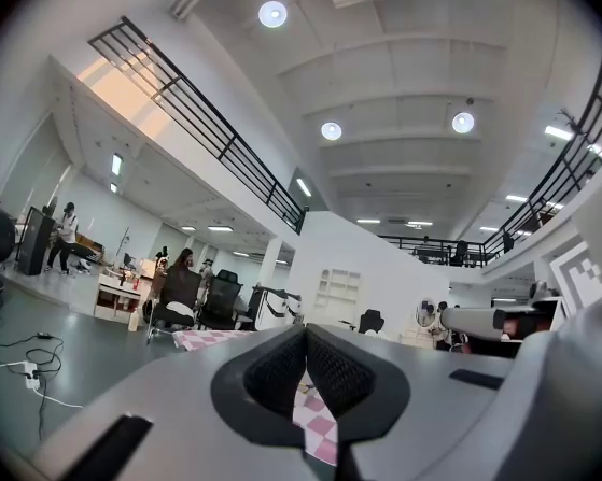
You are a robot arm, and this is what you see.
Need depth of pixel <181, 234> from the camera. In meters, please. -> It's 6.304 m away.
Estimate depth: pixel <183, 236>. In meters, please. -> Close to 6.391 m.
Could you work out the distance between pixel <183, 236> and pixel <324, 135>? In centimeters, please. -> Roughly 688.4 cm.
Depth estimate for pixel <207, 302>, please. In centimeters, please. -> Looks like 220.7 cm.
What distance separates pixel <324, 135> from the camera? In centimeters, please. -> That's 385.5 cm.
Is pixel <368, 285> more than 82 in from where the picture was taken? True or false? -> true
